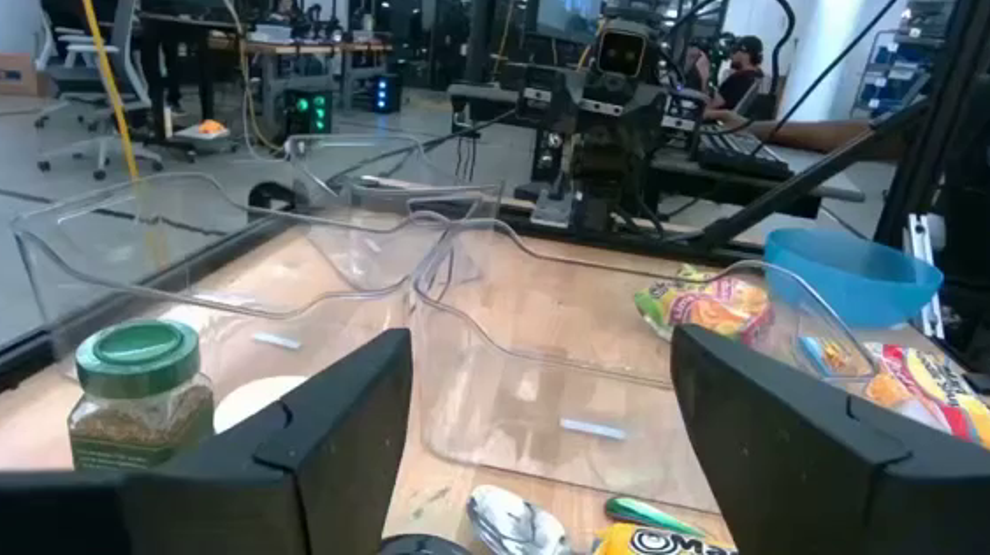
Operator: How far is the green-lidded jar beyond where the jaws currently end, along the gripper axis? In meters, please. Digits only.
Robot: 0.096
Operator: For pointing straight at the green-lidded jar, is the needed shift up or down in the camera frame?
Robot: down
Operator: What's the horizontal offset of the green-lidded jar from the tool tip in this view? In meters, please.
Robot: left: 0.150
